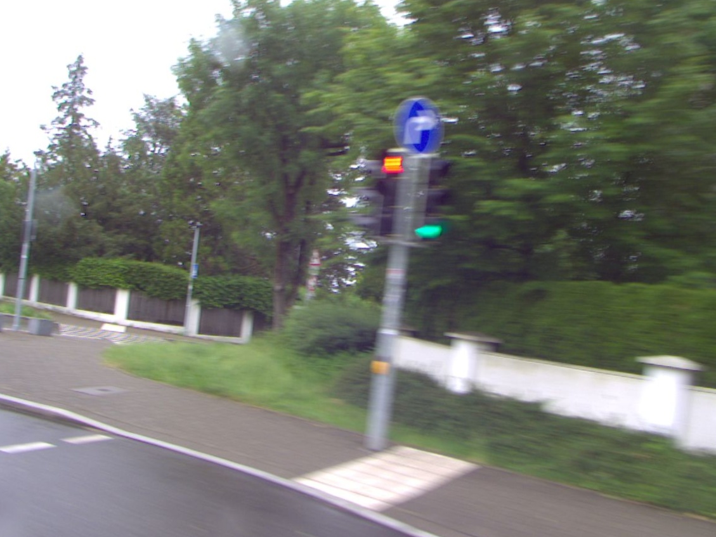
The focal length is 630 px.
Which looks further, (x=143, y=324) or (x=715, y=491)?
(x=143, y=324)

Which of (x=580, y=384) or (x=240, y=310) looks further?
(x=240, y=310)

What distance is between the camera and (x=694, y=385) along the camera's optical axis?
7.03 meters

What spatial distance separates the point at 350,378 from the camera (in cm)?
1091

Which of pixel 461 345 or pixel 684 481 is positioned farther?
pixel 461 345

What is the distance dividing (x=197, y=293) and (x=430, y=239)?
78.1ft

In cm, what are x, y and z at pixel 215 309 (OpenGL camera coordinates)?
(-681, -189, -2980)

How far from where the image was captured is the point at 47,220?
95.3 feet

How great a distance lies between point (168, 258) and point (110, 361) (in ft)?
66.1

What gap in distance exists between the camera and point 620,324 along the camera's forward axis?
306 inches

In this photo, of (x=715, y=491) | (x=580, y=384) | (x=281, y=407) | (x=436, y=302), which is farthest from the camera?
(x=436, y=302)

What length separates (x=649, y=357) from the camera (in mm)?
7402

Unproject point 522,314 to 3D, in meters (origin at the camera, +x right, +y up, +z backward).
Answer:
(2.28, -0.62, -8.68)

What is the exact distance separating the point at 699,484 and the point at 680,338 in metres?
1.88

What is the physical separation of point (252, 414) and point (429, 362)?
307 centimetres

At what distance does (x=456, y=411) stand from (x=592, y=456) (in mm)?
1918

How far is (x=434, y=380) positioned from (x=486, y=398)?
124cm

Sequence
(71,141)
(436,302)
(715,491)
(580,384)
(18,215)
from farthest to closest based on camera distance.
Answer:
(71,141)
(18,215)
(436,302)
(580,384)
(715,491)

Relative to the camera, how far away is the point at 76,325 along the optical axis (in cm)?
2588

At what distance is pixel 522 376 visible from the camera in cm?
818

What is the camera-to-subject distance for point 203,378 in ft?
31.0

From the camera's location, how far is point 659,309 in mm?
7501

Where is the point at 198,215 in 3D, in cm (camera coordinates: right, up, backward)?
(-754, 238, -2978)
